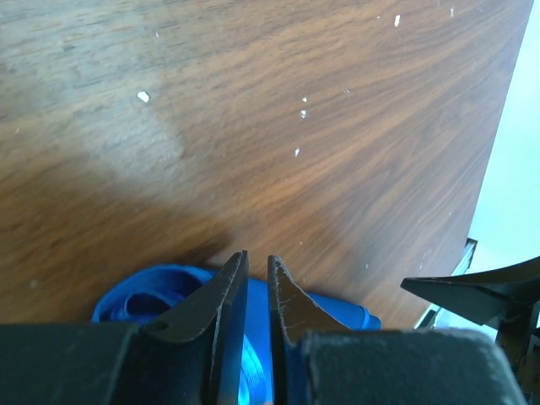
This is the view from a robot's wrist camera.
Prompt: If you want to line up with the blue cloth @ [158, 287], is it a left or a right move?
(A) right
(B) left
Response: B

